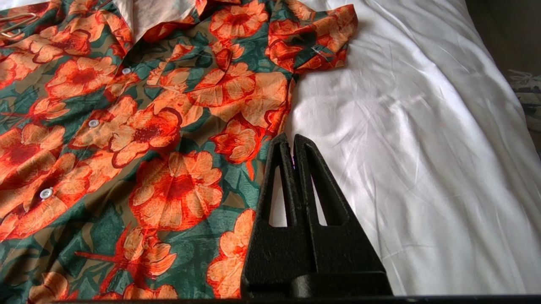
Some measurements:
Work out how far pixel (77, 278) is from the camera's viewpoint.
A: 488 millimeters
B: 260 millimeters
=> B: 260 millimeters
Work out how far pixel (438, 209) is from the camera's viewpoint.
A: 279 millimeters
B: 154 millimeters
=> A: 279 millimeters
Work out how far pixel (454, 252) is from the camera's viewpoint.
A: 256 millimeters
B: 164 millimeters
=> A: 256 millimeters
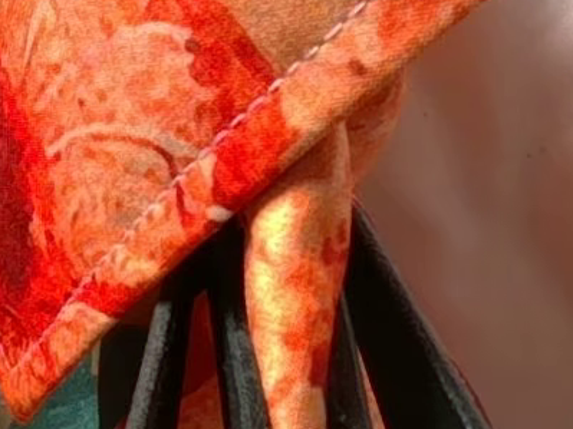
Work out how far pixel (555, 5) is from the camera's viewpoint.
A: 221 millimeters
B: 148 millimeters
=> A: 221 millimeters
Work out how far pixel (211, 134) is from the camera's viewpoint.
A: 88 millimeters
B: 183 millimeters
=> A: 88 millimeters
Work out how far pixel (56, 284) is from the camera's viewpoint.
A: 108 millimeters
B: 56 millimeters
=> A: 108 millimeters
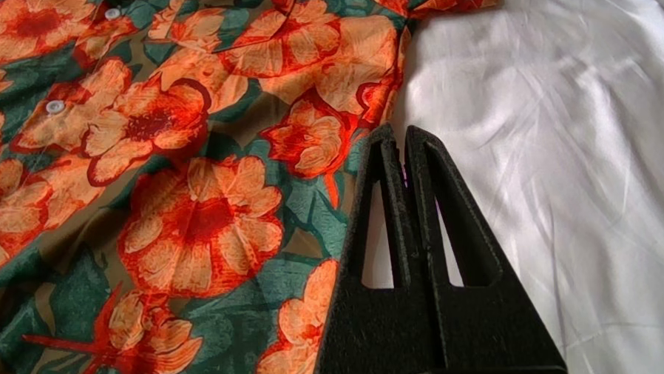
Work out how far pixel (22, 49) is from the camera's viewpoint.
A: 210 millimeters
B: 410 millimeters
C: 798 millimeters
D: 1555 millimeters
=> B: 410 millimeters
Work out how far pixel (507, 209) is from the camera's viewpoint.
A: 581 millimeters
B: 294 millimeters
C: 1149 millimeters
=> B: 294 millimeters
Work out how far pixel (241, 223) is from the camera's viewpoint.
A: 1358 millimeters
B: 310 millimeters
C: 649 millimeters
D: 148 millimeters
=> B: 310 millimeters
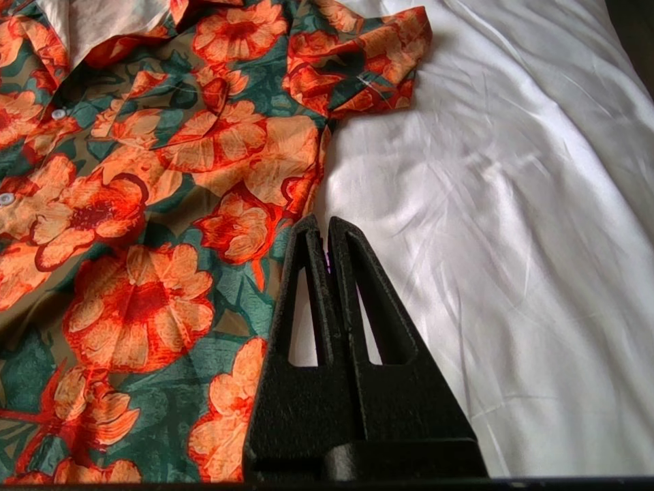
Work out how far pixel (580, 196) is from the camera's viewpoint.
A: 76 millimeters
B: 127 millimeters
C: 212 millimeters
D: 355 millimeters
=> D: 355 millimeters
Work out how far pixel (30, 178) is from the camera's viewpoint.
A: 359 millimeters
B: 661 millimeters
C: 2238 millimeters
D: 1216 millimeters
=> A: 359 millimeters
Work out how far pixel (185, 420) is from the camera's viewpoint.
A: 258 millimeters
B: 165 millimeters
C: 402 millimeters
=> A: 258 millimeters
